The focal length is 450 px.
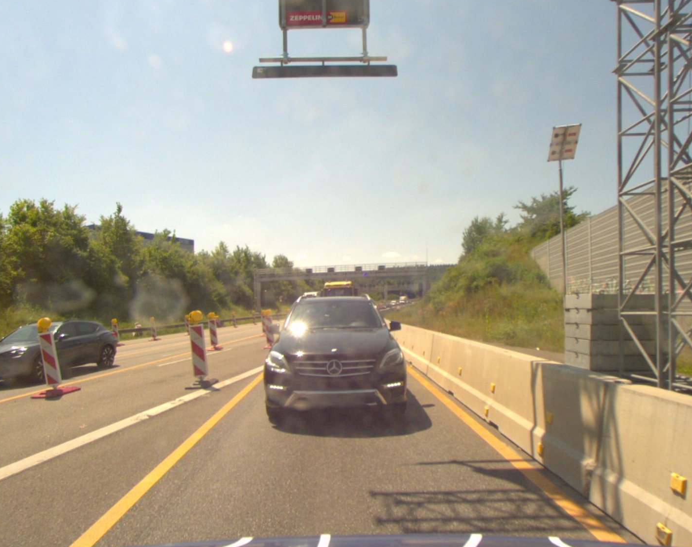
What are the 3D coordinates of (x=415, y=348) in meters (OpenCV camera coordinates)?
(1.70, 1.89, 11.00)

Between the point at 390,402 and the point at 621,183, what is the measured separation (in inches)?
184

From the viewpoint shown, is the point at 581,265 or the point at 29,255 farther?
the point at 29,255

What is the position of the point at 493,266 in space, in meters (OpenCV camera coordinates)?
(10.73, -0.43, 33.50)

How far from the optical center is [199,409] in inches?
284

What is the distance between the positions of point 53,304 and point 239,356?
25.3 m

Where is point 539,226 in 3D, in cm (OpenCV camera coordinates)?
(1916, -444, 4602)

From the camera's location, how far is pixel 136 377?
37.1 ft

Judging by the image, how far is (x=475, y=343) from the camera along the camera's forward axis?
18297mm

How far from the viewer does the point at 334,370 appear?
5272 millimetres

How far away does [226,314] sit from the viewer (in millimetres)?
58822

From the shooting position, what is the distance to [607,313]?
690cm

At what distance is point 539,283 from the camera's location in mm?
32505

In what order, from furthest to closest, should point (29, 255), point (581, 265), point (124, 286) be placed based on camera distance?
1. point (124, 286)
2. point (29, 255)
3. point (581, 265)

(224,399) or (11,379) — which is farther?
(11,379)

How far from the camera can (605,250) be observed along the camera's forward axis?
23372 millimetres

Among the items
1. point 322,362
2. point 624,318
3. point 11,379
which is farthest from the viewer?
point 11,379

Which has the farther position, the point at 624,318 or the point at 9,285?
the point at 9,285

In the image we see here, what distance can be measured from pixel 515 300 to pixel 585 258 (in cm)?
472

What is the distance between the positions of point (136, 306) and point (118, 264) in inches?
184

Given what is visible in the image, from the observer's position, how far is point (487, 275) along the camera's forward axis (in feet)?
110

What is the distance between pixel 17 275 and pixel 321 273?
41.6 metres

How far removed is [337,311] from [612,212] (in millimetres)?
19970
